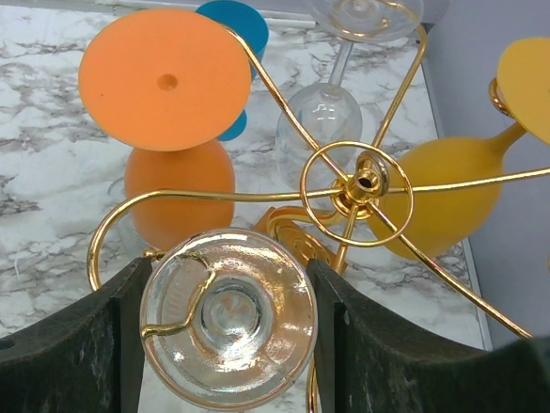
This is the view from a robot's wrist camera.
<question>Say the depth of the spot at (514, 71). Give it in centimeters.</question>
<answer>Estimated at 23.1 cm.</answer>
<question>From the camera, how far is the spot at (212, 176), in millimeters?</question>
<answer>Maybe 261 mm.</answer>
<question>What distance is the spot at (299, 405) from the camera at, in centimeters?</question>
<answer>The depth is 45.5 cm.</answer>
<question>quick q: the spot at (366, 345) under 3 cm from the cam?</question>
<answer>No.</answer>
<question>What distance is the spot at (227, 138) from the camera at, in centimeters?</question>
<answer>It's 56.7 cm away.</answer>
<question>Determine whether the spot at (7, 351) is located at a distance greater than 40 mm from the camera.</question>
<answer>Yes.</answer>
